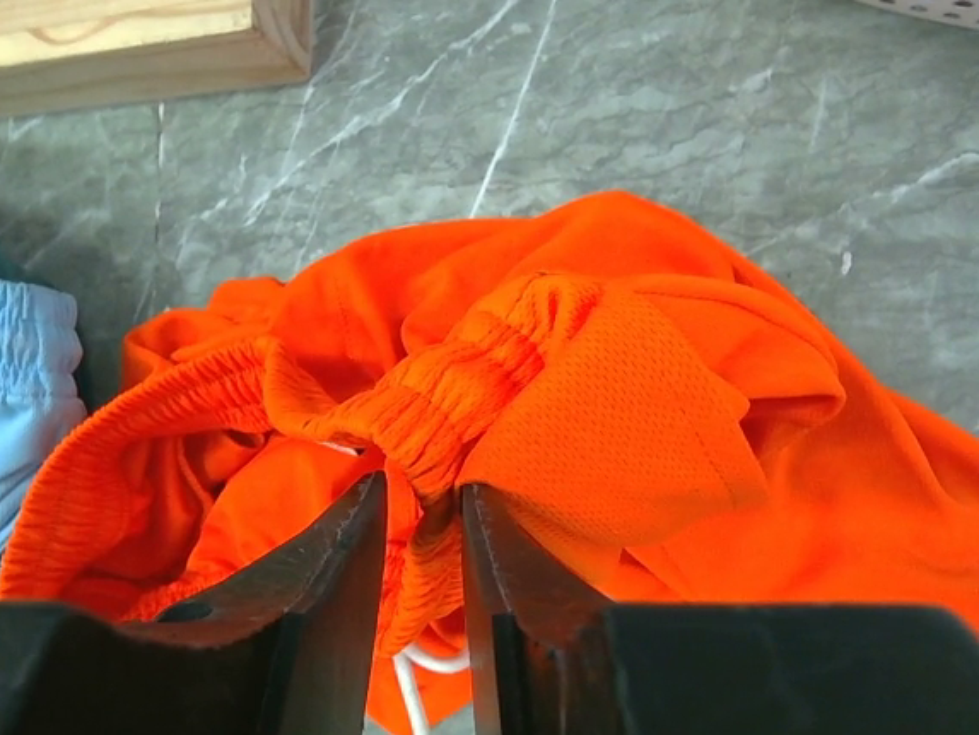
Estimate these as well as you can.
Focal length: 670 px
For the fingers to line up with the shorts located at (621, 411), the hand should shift 45 mm to the right.
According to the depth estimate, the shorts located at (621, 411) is 154 mm from the camera.
